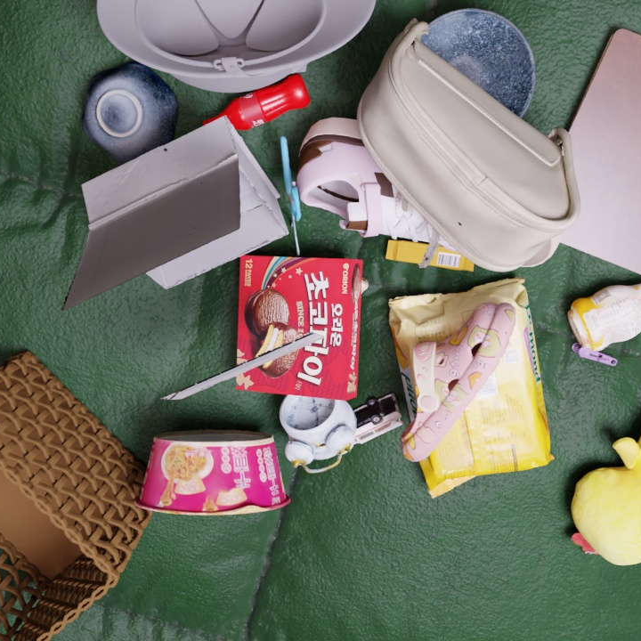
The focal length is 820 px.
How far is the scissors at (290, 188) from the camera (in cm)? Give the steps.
Edge pixels: (280, 136), (300, 254)
Actual span parallel to the image plane ≈ 12.8 cm
Span in pixels = √((300 - 280)² + (254 - 136)²) = 120 px
Distance from the camera = focal length · actual span / span in pixels = 820 · 12.8 / 120 = 87.5 cm
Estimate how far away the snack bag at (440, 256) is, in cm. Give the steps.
Edge pixels: (385, 251), (474, 264)
Actual span parallel to the image plane ≈ 10.1 cm
Span in pixels = √((474 - 385)² + (264 - 251)²) = 90 px
Distance from the camera = focal length · actual span / span in pixels = 820 · 10.1 / 90 = 92.0 cm
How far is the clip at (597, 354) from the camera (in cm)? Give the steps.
Edge pixels: (571, 347), (617, 364)
Actual span parallel to the image plane ≈ 5.6 cm
Span in pixels = √((617 - 571)² + (364 - 347)²) = 49 px
Distance from the camera = focal length · actual span / span in pixels = 820 · 5.6 / 49 = 93.7 cm
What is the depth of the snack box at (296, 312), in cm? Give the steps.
Edge pixels: (301, 257), (301, 395)
Actual span parallel to the image plane ≈ 15.6 cm
Span in pixels = 395 - 257 = 138 px
Distance from the camera = focal length · actual span / span in pixels = 820 · 15.6 / 138 = 92.7 cm
